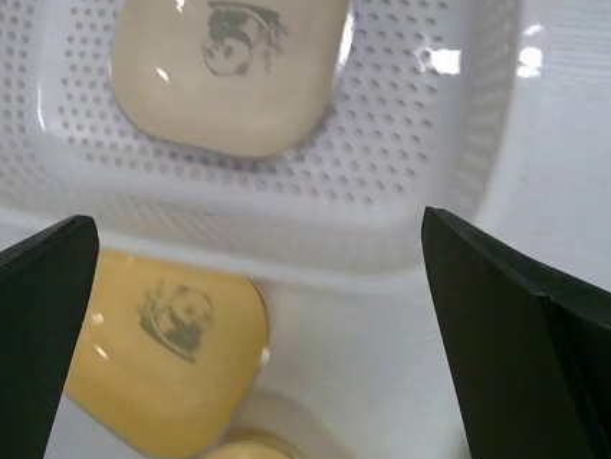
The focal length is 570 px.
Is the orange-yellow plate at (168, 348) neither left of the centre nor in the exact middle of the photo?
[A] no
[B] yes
A
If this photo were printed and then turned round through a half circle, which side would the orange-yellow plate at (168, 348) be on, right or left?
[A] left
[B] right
B
